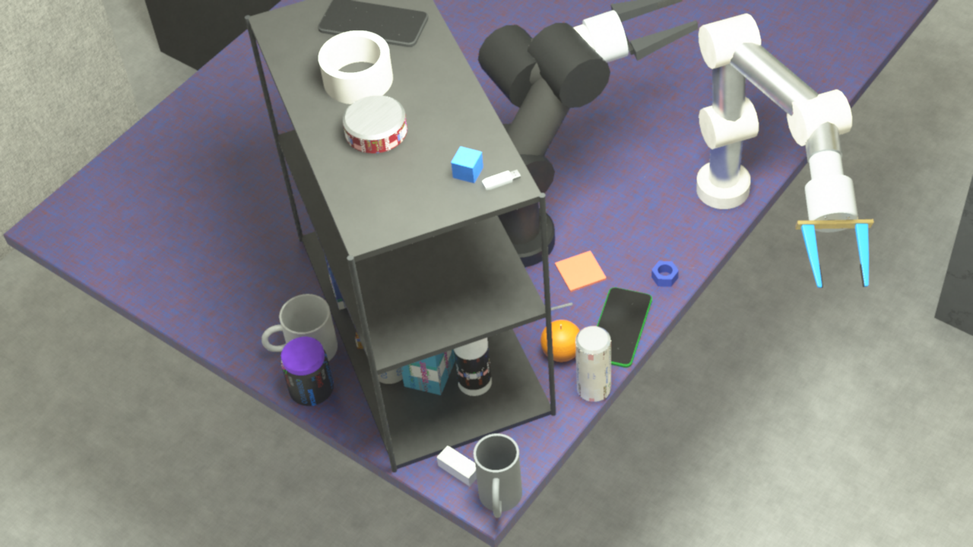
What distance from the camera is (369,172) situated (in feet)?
6.58

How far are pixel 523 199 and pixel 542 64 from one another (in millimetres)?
422

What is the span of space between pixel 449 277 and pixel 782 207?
1705mm

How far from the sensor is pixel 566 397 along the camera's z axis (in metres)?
2.37

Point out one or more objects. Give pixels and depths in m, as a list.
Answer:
- mug (305, 323): 2.470 m
- block (467, 165): 1.960 m

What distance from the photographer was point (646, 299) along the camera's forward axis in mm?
2471

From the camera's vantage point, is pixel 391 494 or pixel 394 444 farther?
pixel 391 494

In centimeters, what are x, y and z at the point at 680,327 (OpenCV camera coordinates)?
(45.1, 12.6, 349.0)

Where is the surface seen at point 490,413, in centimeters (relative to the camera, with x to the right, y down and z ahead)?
(0.7, 21.9, 234.3)

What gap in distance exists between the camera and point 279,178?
8.895 feet

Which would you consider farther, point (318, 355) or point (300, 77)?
point (318, 355)

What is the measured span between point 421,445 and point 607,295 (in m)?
0.41

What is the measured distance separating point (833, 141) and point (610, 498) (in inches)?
46.27

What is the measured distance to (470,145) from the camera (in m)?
2.03

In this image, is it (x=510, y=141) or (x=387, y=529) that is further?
(x=387, y=529)

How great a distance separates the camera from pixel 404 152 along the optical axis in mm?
2026

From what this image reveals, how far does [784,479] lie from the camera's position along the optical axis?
3216mm

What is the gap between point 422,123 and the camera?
81.05 inches
